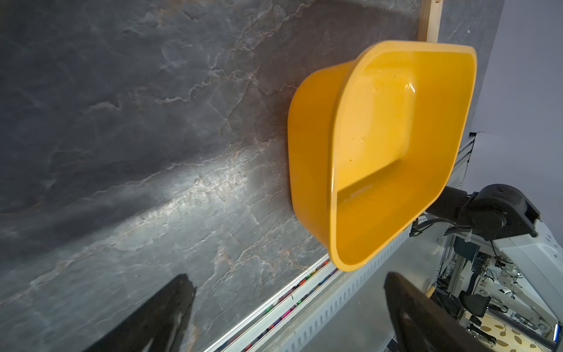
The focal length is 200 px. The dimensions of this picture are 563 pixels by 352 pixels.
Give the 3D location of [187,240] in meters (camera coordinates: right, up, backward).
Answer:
(-0.070, -0.045, -0.143)

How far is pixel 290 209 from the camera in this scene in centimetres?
19.8

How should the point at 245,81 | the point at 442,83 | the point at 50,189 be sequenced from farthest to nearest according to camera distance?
the point at 442,83 → the point at 245,81 → the point at 50,189

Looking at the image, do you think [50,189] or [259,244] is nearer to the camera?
[50,189]

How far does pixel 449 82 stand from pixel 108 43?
12.54 inches

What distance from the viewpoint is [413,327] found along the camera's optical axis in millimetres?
68

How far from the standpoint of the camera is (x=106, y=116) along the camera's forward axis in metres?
0.101

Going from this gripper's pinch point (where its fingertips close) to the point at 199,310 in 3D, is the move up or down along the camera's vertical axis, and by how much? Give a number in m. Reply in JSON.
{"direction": "down", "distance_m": 0.057}

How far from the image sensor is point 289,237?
208 millimetres

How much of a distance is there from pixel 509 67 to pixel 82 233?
79.5cm

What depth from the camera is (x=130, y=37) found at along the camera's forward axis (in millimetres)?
98

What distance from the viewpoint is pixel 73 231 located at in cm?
10.5

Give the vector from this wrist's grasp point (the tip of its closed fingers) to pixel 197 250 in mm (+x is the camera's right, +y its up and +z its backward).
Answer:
(-66, -4, -54)

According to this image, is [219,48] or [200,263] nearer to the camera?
[219,48]

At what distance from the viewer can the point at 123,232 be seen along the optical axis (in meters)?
0.118

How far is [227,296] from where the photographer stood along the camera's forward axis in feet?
0.590

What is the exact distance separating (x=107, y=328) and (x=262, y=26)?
0.693 ft

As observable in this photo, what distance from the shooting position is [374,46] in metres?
0.108

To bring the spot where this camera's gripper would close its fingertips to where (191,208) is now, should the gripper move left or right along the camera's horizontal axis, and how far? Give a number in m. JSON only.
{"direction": "left", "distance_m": 0.065}

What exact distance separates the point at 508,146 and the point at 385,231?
60.3 centimetres

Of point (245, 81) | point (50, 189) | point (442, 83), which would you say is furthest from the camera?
point (442, 83)

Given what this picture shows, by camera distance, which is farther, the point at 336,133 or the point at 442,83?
the point at 442,83

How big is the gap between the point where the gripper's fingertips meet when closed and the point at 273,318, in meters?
0.172

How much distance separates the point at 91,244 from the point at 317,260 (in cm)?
21.6

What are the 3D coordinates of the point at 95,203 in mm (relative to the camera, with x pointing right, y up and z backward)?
(-102, -15, -107)

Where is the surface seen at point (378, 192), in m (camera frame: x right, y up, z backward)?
(0.126, -0.024, -0.264)

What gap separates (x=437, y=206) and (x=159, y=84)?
18.37 inches
